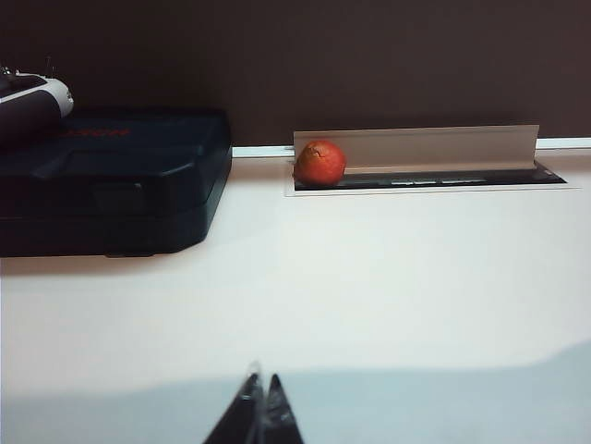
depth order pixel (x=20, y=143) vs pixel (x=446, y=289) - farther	pixel (x=20, y=143)
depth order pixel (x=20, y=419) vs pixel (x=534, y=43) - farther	pixel (x=534, y=43)
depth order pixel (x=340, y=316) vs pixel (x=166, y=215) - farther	pixel (x=166, y=215)
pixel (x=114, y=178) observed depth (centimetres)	39.7
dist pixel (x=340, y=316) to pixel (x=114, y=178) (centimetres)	24.6
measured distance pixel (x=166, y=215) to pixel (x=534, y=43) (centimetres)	56.1
